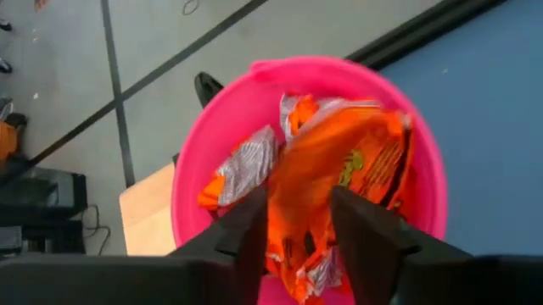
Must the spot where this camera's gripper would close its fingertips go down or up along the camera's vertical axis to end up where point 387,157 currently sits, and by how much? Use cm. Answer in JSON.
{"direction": "up", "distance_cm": 1.8}

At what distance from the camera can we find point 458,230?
19.8 centimetres

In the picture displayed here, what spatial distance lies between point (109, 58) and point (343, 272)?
226.3 centimetres

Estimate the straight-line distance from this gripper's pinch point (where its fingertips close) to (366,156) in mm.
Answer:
45

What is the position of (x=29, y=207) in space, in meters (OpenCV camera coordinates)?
(-1.282, 0.278, 1.426)

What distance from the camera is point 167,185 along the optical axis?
32.5cm

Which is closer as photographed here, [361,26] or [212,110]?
[212,110]

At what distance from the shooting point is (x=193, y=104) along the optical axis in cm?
148.5

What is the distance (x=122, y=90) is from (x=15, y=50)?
169.4cm

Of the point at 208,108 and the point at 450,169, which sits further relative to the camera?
the point at 450,169

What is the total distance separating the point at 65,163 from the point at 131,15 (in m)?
1.120

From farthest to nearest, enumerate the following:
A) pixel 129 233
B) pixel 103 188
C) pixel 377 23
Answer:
1. pixel 103 188
2. pixel 377 23
3. pixel 129 233

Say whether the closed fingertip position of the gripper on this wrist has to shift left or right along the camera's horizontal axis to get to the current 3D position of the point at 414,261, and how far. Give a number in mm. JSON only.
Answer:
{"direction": "right", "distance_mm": 18}

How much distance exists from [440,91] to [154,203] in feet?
1.042

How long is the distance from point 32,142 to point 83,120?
601mm

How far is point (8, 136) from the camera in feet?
6.714

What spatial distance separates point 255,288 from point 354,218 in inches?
1.41

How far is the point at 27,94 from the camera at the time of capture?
2279 millimetres

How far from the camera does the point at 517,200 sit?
0.189 meters

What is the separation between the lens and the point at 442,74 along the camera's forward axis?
0.227m

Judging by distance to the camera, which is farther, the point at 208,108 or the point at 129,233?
the point at 129,233

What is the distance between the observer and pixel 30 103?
7.302ft

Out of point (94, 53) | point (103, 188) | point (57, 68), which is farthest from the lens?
point (57, 68)

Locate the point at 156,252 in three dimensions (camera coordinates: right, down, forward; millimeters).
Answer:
(-131, 109, 307)

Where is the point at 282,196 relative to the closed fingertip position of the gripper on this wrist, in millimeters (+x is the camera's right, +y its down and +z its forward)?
(-5, 3, 33)

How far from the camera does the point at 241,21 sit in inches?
58.64

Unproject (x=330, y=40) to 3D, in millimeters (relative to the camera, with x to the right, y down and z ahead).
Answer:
(258, -522, 1242)
